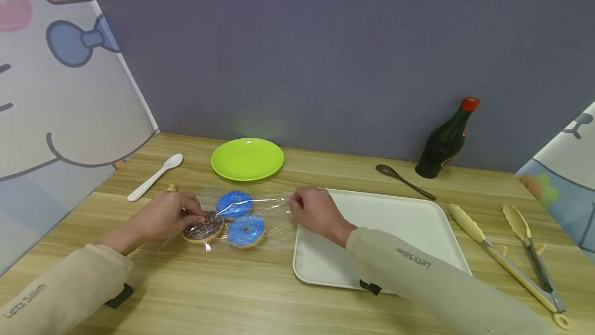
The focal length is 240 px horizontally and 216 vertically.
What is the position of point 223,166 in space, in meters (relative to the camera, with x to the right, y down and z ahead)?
(-0.170, -0.002, 0.572)

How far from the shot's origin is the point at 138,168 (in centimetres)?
57.2

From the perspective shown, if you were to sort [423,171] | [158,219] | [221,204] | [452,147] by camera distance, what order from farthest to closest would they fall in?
1. [423,171]
2. [452,147]
3. [221,204]
4. [158,219]

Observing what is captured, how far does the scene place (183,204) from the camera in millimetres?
403

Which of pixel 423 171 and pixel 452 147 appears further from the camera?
pixel 423 171

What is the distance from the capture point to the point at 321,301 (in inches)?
15.14

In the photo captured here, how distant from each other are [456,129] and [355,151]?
240 millimetres

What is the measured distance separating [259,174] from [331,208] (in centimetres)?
22.7

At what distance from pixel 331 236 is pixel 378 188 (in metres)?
0.253

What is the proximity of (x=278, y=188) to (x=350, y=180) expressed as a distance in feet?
0.582

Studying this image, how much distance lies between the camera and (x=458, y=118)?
503 millimetres

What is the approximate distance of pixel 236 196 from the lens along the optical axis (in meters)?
0.496

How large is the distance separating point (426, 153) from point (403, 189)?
0.118m

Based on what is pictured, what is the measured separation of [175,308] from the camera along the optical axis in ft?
1.209

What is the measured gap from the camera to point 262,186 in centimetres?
55.7

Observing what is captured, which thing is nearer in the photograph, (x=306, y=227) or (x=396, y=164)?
(x=306, y=227)

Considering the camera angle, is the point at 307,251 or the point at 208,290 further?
the point at 307,251

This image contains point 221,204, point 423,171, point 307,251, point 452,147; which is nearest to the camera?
point 307,251

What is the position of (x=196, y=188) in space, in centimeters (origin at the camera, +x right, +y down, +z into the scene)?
(-21.8, 5.1, 54.4)

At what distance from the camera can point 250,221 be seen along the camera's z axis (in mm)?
443

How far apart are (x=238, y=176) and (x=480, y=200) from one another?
56.4 centimetres

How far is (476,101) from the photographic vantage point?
47.4cm

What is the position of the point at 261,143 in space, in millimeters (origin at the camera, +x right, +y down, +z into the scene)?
(-88, -66, 601)
